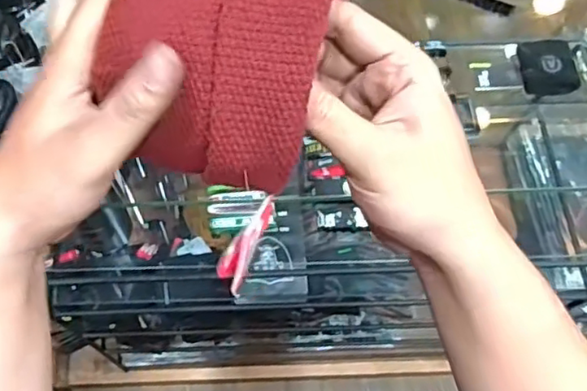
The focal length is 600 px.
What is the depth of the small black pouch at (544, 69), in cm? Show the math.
Edges: (518, 69), (577, 69)
Real span ≈ 8.2 cm
Span in pixels = 577 − 518 = 59 px
Depth = focal length × real span ÷ span in pixels = 600 × 8.2 ÷ 59 = 83.4 cm
